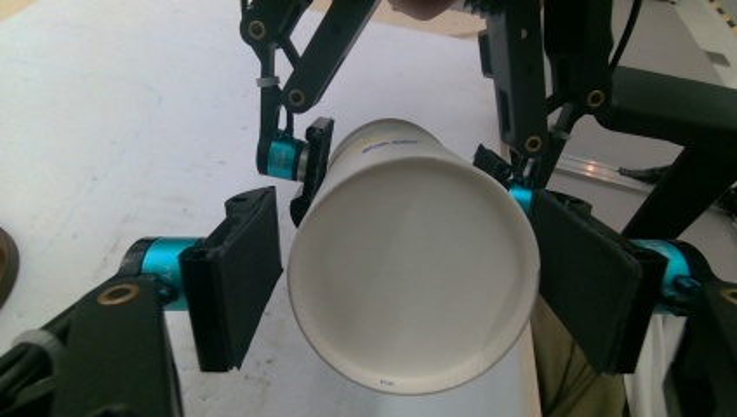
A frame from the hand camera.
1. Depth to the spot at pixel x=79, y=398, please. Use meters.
The depth is 0.04 meters.
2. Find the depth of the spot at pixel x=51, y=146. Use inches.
Roughly 11 inches from the viewpoint.
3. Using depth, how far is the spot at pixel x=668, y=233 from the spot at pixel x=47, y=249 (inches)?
The distance is about 21 inches.
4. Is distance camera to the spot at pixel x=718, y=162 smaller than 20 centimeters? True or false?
False.
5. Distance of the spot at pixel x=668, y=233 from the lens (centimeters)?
It's roughly 39 centimeters from the lens.
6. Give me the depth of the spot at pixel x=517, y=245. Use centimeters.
Roughly 8 centimeters from the viewpoint.
